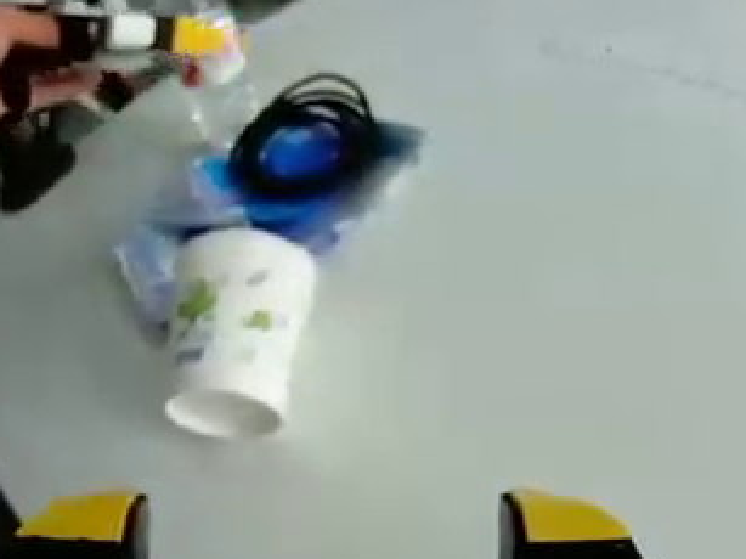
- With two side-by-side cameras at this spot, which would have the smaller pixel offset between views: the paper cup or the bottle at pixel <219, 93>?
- The bottle
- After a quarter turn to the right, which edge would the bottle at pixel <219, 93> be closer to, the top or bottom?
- Top
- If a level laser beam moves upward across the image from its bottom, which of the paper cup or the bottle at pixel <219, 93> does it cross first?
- The paper cup
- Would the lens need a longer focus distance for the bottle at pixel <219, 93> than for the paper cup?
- Yes
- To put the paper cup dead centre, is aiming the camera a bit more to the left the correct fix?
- Yes
